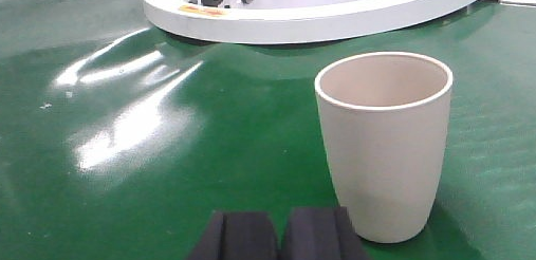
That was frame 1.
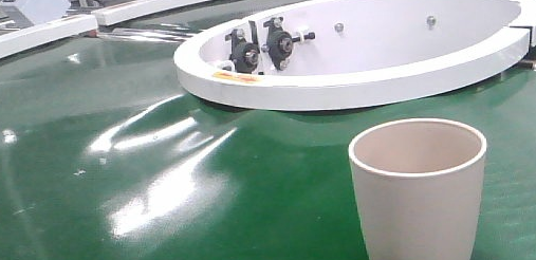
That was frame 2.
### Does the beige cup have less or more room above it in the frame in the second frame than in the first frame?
more

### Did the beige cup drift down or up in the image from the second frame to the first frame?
up

